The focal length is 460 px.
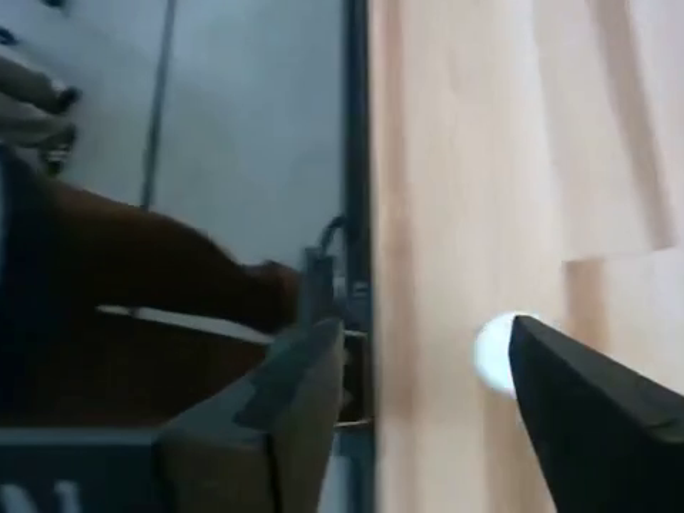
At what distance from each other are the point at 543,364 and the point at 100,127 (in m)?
2.447

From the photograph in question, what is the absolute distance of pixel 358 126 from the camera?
284 millimetres

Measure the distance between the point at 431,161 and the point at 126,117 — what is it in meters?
2.133

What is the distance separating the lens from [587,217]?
0.198 metres

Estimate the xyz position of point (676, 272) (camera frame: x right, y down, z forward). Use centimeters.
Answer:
(13.5, 0.7, 17.4)

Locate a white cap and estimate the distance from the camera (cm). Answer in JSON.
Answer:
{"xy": [490, 354], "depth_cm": 14.9}

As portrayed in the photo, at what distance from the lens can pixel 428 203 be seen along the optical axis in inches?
9.69

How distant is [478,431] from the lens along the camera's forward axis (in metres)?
0.204

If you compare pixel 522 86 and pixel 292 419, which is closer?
pixel 292 419

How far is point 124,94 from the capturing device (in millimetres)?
2128

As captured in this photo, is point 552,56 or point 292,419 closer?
point 292,419

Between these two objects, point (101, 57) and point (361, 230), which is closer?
point (361, 230)

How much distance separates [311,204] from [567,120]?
114.4cm

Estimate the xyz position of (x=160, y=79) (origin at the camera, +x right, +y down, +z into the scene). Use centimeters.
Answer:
(-74.6, -73.4, 197.9)

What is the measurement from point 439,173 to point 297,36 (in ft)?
4.953

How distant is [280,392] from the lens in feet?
0.228

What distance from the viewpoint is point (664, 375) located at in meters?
0.168

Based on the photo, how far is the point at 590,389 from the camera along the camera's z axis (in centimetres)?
6.8
